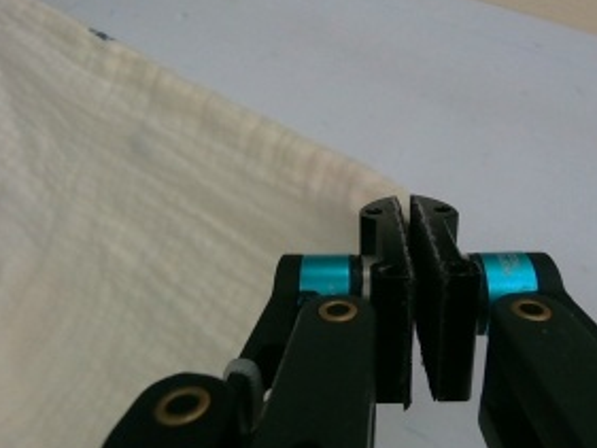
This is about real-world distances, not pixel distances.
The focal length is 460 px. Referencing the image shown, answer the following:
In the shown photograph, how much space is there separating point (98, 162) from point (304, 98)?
10.8 cm

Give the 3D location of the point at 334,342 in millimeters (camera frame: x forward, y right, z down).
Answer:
(62, 5, 16)

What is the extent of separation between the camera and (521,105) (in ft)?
0.661

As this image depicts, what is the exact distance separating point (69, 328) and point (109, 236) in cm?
4.3

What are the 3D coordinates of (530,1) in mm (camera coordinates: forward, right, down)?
(241, 129, -124)

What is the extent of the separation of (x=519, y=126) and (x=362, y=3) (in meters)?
0.131

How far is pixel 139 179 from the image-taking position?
228 mm

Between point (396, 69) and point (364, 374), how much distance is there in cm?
20.8

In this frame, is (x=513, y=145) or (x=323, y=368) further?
(x=513, y=145)

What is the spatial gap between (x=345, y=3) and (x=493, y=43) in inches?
3.77

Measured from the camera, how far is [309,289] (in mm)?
83

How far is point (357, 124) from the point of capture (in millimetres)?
220

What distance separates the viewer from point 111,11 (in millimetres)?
335

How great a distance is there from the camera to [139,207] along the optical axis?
222mm

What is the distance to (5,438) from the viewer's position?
180 millimetres

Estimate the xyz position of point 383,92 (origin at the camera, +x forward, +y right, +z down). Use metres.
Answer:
(0.228, 0.043, -0.066)

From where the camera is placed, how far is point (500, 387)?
66mm

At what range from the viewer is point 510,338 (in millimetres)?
61

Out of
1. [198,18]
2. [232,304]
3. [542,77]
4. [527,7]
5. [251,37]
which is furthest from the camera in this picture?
[198,18]

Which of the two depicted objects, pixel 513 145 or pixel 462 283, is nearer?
pixel 462 283

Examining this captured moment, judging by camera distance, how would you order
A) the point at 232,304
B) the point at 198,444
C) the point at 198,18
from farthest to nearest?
the point at 198,18
the point at 232,304
the point at 198,444

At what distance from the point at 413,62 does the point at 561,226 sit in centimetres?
11.6

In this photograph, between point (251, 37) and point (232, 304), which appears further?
point (251, 37)
